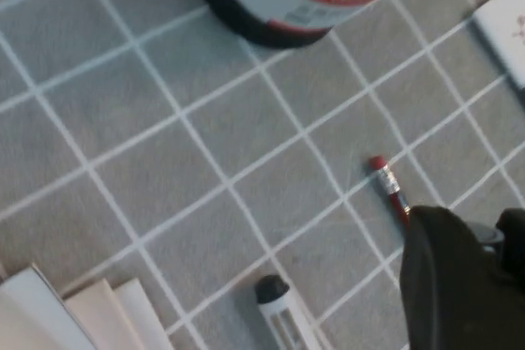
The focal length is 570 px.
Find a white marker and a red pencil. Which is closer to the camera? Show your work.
White marker: pixel (282, 312), depth ~ 24.1 cm
Red pencil: pixel (390, 186), depth ~ 28.2 cm
Depths: 24.1 < 28.2
Closer to the camera: white marker
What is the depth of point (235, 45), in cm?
27.0
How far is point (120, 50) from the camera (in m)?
0.251
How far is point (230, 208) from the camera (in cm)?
25.5
